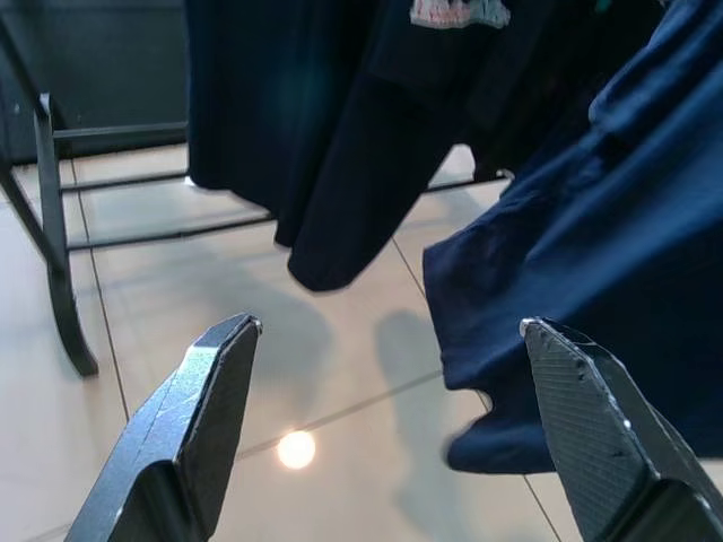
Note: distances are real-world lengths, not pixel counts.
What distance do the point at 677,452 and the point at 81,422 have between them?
2.329 ft

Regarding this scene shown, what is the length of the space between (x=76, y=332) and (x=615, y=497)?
0.720m

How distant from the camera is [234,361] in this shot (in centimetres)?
9.1

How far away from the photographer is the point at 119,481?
6.3 centimetres

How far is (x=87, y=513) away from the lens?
6.1cm

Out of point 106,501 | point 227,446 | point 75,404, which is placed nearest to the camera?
point 106,501

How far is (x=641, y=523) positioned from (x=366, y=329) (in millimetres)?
736

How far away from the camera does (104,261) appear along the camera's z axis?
0.739 metres

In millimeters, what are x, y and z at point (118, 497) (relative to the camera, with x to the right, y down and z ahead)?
(-34, 32, 61)

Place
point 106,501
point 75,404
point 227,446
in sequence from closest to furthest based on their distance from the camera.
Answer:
point 106,501
point 227,446
point 75,404

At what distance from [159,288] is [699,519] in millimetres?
783

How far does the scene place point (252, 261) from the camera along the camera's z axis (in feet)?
2.654

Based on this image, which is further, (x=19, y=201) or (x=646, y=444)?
(x=19, y=201)

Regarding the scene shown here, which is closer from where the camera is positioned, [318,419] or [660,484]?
[660,484]

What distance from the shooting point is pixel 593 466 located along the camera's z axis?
0.078m

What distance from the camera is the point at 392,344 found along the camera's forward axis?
80.0cm

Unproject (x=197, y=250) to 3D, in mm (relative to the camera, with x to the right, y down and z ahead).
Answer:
(-292, -28, 794)

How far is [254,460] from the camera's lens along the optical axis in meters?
0.651

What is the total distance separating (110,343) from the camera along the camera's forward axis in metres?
0.674

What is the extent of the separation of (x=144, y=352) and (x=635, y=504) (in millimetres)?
728

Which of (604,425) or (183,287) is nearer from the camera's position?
(604,425)

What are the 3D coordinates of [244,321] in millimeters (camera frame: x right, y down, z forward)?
(-27, 12, 101)
